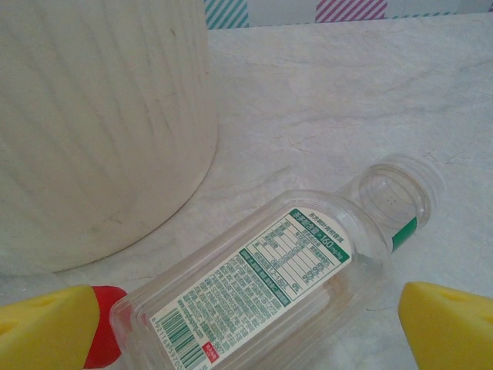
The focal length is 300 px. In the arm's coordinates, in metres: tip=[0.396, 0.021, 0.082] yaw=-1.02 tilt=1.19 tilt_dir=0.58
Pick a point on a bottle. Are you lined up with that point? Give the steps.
Bottle: at (250, 302)
Going straight down, the gripper lands at: (250, 313)
Gap right in the picture ≈ 0.000 m
Gap up in the picture ≈ 0.004 m
Picture right, in the arm's axes = (cos(yaw), sin(yaw)) = (cos(-1.02), sin(-1.02)) = (0.523, -0.852)
Picture up, in the arm's axes = (-sin(yaw), cos(yaw)) = (0.852, 0.523)
Move = gap right × picture right + gap up × picture up = 0.000 × (0.523, -0.852) + 0.004 × (0.852, 0.523) = (0.003, 0.002) m
Goal = tip + move = (0.396, 0.021) + (0.003, 0.002) = (0.399, 0.023) m
Distance to move = √(0.003² + 0.002²) = 0.004 m
Lined up (within 0.02 m)? 0.004 < 0.02, so yes
